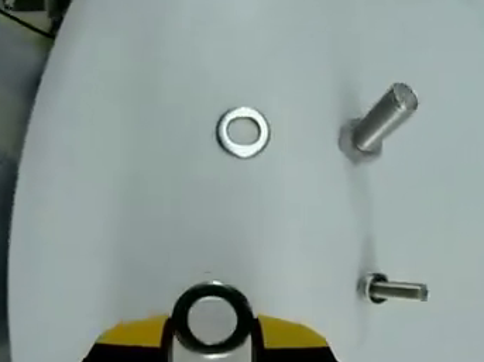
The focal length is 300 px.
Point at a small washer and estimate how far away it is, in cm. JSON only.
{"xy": [242, 151], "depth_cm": 18.8}
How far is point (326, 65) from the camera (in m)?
0.20
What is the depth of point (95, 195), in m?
0.19
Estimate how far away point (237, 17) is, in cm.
21.8
